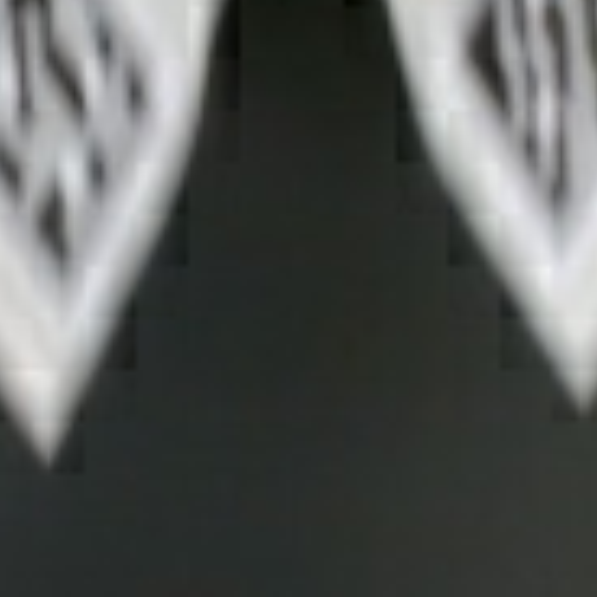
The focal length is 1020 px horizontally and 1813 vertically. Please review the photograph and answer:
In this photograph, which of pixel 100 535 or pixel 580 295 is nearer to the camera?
pixel 580 295

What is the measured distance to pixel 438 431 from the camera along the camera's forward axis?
18.2cm

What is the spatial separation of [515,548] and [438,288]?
0.104ft

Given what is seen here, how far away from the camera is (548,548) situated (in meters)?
0.187

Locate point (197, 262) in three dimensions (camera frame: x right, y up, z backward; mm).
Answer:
(-17, 3, -174)

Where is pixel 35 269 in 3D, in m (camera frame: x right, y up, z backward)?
(-0.034, 0.002, -0.130)

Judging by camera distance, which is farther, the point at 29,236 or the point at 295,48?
the point at 295,48

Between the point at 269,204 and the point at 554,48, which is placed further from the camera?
the point at 269,204

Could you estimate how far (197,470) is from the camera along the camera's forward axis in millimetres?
182

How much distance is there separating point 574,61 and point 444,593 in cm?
7.7

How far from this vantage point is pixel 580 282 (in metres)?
0.134

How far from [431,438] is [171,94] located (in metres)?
0.074

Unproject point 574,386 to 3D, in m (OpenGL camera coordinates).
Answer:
(0.048, -0.008, -0.182)

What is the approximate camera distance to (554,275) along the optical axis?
0.133 meters

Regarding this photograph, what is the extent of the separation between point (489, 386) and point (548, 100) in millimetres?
57

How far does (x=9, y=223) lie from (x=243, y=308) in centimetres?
5.5

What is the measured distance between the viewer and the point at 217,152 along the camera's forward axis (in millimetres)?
171

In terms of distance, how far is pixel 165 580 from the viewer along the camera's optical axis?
186 mm

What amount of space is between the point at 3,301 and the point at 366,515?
7.7 cm

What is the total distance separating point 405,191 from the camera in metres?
0.173

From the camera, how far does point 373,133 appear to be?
17.1 cm
